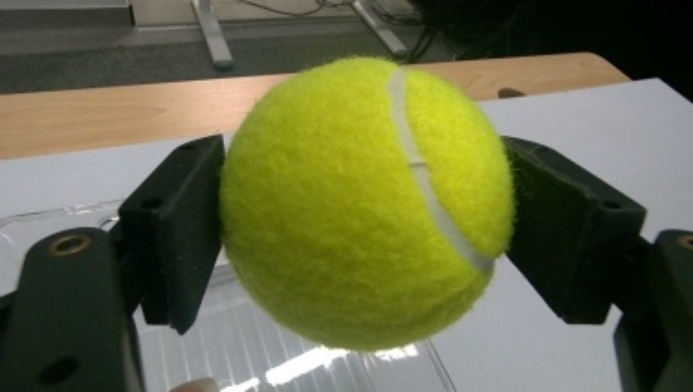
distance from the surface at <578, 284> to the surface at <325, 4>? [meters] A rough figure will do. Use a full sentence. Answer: A straight line from the surface at <578, 284> to the surface at <325, 4> would be 2.2 metres long.
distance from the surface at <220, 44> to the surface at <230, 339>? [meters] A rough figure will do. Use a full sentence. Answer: A straight line from the surface at <220, 44> to the surface at <230, 339> would be 1.5 metres long.
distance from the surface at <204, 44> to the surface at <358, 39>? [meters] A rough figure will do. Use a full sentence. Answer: A straight line from the surface at <204, 44> to the surface at <358, 39> would be 0.7 metres long.
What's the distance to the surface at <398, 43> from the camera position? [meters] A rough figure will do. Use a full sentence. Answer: The depth of the surface at <398, 43> is 1.9 metres.
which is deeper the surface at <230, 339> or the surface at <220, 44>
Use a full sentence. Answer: Between the surface at <230, 339> and the surface at <220, 44>, the object deeper in the scene is the surface at <220, 44>.
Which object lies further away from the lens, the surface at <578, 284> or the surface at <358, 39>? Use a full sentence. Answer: Looking at the surface at <578, 284> and the surface at <358, 39>, the one further back is the surface at <358, 39>.
